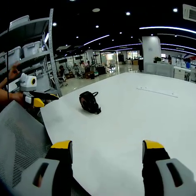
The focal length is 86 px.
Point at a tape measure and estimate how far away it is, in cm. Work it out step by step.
Pixel: (89, 101)
Endpoints: (87, 91), (91, 112)
Size in pixels = √((91 − 87)² + (112 − 91)²) = 21 px
Actual size ≈ 9.3 cm
Depth = focal length × actual size ÷ size in pixels = 86 × 9.3 ÷ 21 = 38.1 cm
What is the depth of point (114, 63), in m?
5.60
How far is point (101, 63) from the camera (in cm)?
537.8
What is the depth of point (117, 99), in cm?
45.7
